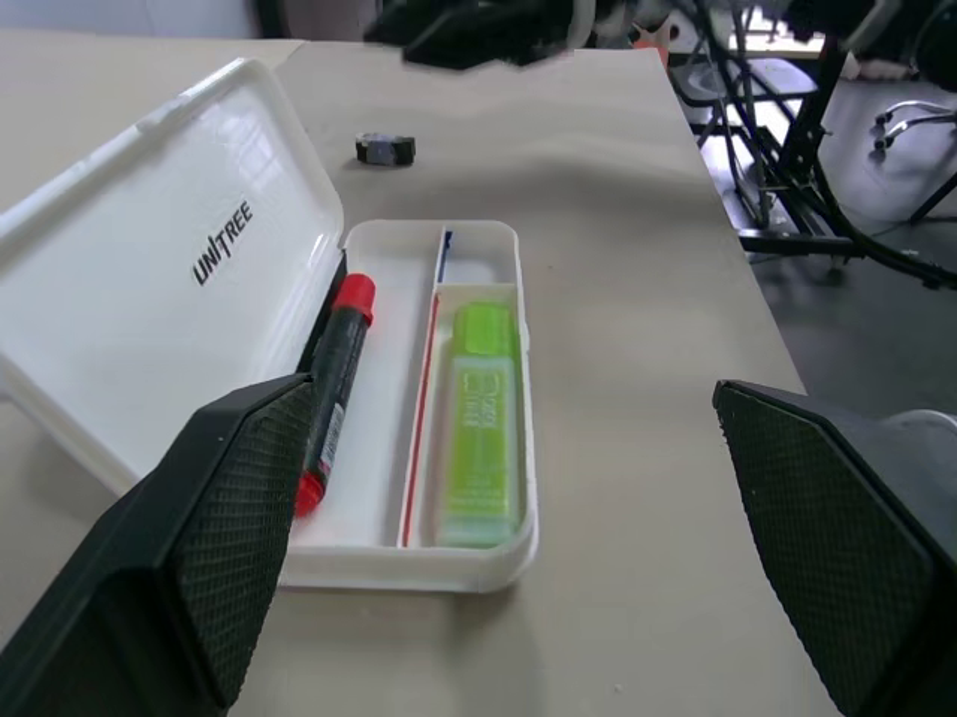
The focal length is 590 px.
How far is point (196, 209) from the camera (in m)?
0.18
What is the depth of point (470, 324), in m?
0.23
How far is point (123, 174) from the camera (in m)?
0.15
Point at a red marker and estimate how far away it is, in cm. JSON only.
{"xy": [344, 336], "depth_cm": 21.8}
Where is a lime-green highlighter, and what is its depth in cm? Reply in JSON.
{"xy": [480, 462], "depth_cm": 18.2}
